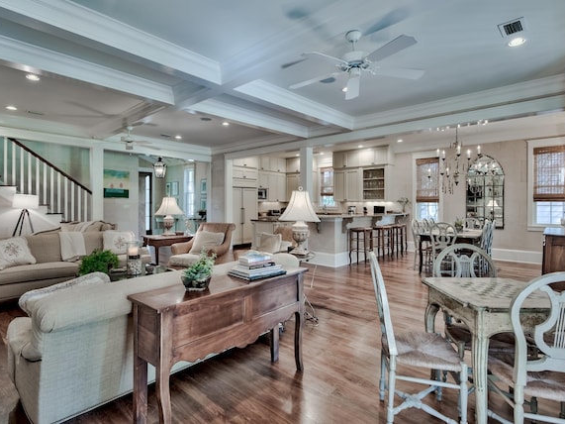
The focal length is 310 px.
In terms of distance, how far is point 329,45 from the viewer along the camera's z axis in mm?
3107

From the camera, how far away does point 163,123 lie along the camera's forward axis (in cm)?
617

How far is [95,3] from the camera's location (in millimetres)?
2542

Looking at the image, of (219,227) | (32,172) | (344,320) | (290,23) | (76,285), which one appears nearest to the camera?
(76,285)

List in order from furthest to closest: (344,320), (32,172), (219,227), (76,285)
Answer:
1. (32,172)
2. (219,227)
3. (344,320)
4. (76,285)

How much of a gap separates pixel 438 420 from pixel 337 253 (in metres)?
4.57

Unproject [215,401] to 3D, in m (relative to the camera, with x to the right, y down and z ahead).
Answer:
(-0.44, 1.23, 2.03)

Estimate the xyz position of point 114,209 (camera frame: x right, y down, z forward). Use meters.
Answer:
(-4.57, -0.07, 8.48)

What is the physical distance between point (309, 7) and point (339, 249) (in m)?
4.70

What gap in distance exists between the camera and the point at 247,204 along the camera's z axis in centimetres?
947

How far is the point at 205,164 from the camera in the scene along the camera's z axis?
9833 millimetres

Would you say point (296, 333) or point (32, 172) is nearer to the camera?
point (296, 333)

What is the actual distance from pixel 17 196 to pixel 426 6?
262 inches

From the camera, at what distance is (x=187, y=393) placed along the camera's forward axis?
2114 millimetres

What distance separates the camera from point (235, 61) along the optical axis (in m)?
3.45

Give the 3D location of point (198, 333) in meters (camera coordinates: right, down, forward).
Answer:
(-0.46, 0.67, 1.72)

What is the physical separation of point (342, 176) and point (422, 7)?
7083 mm

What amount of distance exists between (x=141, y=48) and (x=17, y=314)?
3305 millimetres

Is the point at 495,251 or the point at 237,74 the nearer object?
the point at 237,74

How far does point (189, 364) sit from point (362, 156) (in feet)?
25.3

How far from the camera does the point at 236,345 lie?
1925mm

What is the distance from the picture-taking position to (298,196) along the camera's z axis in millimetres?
3455
